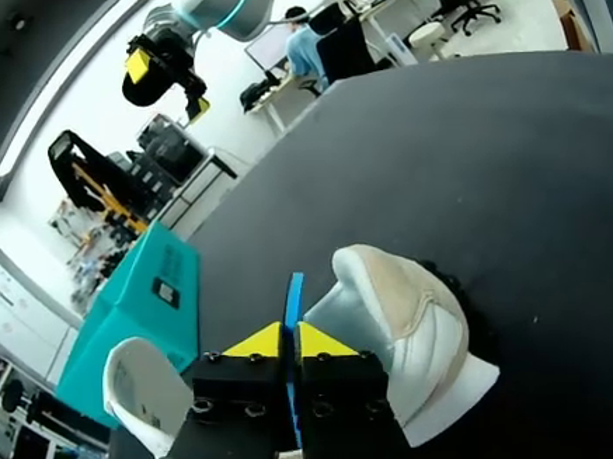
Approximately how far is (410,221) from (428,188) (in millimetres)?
44

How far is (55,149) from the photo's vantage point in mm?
1645

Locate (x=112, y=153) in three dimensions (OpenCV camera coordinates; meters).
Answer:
(-1.822, -0.694, 2.302)

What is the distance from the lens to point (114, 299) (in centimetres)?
65.9

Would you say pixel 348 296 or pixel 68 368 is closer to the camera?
pixel 348 296

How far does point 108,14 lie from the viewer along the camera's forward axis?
1792mm

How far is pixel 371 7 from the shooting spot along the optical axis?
246.0 cm

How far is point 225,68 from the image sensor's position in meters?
2.646

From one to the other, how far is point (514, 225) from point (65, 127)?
3.619 m

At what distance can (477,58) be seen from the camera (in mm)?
379

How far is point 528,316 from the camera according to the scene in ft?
0.482

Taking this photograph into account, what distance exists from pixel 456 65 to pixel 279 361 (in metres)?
0.541

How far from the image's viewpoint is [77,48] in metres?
1.803

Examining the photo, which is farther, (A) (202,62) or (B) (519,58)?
(A) (202,62)

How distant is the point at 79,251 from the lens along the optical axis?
2.681m

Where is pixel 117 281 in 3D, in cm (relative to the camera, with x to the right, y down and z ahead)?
(-48.7, 14.3, 64.9)

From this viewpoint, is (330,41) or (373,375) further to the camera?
(330,41)

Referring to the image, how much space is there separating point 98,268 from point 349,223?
3.250 m

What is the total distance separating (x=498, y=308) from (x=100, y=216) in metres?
3.529

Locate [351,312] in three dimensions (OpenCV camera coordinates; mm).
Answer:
(21, 39, 134)

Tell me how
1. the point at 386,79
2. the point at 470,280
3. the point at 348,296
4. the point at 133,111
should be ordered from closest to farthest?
the point at 348,296, the point at 470,280, the point at 386,79, the point at 133,111

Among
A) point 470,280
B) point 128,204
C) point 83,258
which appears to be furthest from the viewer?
point 83,258

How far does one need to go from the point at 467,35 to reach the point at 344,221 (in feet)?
10.311
